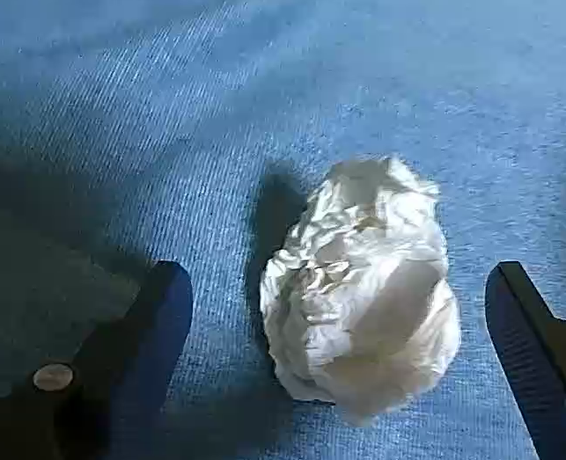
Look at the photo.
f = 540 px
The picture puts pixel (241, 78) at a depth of 7.8in.
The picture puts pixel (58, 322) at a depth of 5.4in.
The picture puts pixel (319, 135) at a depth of 7.6in.
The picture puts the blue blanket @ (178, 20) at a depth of 8.2in.
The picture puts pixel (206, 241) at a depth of 6.3in.
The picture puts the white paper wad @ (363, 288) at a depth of 4.5in.
